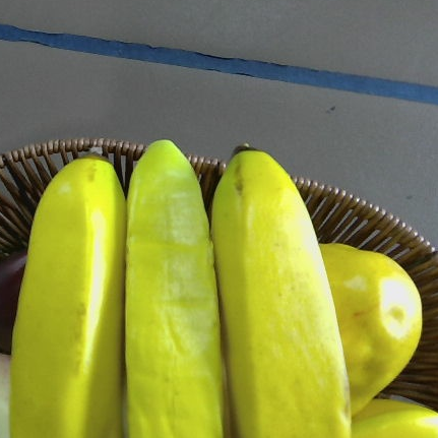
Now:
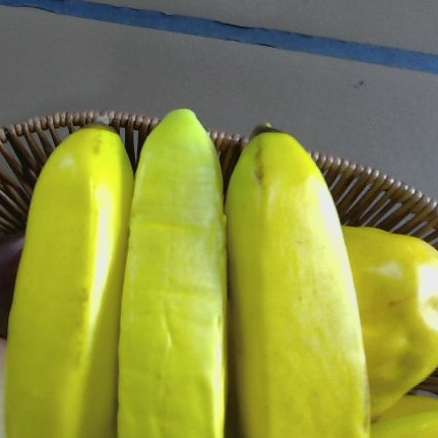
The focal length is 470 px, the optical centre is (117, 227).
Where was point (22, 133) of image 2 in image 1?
[19, 159]
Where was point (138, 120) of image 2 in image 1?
[125, 146]
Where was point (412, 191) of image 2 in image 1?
[376, 209]
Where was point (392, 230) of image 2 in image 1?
[360, 246]
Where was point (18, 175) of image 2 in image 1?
[15, 197]
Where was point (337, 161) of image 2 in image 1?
[307, 182]
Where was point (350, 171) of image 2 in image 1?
[319, 191]
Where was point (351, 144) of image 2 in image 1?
[325, 166]
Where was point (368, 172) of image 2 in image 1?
[335, 192]
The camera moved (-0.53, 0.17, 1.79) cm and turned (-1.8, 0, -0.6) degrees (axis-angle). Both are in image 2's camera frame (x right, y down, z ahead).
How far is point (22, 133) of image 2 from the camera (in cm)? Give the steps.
Same point in image 1: (19, 159)
Lens distortion: small
Without the rotation = (19, 159) rotated by (1.8, 0, 0.6) degrees = (19, 143)
Shift in y = 143 − 133 = 10 px
Pixels from centre = 143 − 227 = -84 px
Depth = (focal length × move down − pixels from centre × move ahead) / shift = (470 × 0.17 − (-84) × 1.79) / 10 = (79.9 − (-150.36)) / 10 = 230.26 / 10 = 23.0 cm
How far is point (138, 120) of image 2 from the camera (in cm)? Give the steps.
Same point in image 1: (125, 146)
Lens distortion: small
Without the rotation = (125, 146) rotated by (1.8, 0, 0.6) degrees = (126, 131)
Shift in x = 126 − 138 = -12 px
Pixels from centre = 126 − 117 = 9 px
Depth = (focal length × move right − pixels from centre × move ahead) / shift = (470 × (-0.53) − 9 × 1.79) / (-12) = (-249.1 − 16.11) / (-12) = -265.21 / (-12) = 22.1 cm
